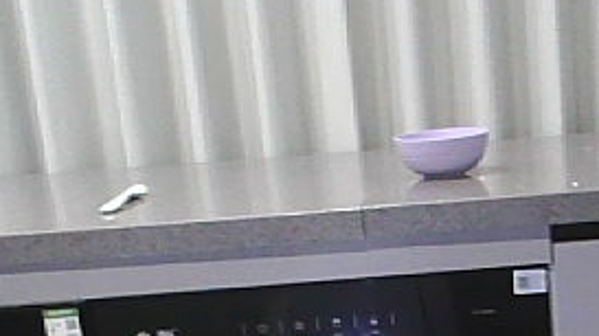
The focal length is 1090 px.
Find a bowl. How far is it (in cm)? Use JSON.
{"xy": [433, 152], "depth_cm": 144.3}
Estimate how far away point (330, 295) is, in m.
1.342
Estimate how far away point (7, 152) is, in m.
1.963
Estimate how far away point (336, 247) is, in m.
1.320
